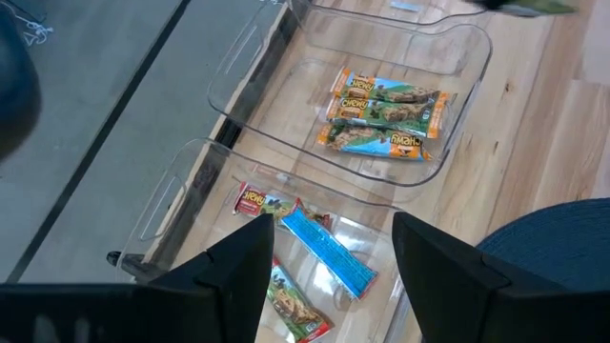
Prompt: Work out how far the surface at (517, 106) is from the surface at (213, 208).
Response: Approximately 39.0 centimeters.

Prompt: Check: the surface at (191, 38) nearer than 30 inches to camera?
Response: No.

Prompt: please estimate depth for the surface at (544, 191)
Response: The camera is 31.8 centimeters from the surface at (544, 191).

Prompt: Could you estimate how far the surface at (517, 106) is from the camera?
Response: About 35.3 centimeters.

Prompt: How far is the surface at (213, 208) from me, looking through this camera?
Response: That's 40.9 centimeters.

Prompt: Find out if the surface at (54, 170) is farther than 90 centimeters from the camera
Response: Yes.

